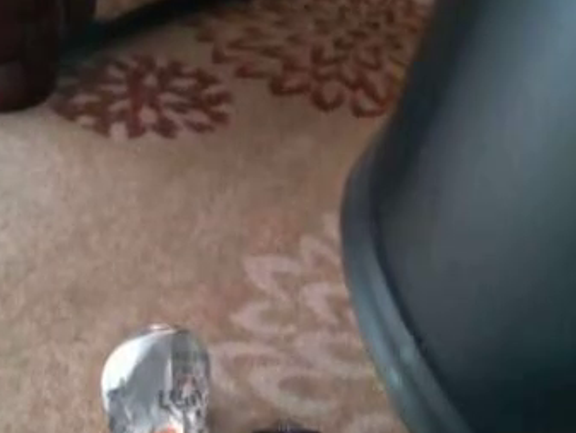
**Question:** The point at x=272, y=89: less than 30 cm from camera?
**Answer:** no

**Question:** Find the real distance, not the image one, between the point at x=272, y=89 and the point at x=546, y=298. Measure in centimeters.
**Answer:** 59.4 cm

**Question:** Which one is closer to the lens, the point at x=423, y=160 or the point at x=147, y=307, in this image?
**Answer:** the point at x=423, y=160

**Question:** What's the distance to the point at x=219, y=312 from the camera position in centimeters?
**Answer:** 39.3 cm

